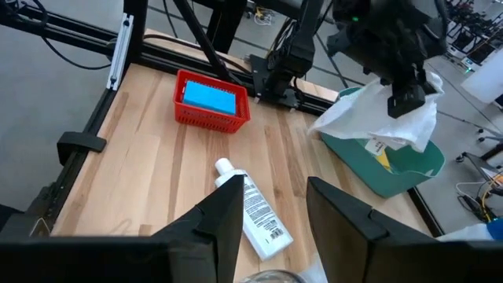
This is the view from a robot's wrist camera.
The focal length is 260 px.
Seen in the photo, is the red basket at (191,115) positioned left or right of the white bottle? left
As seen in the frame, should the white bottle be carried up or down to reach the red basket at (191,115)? up
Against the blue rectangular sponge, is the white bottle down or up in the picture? down
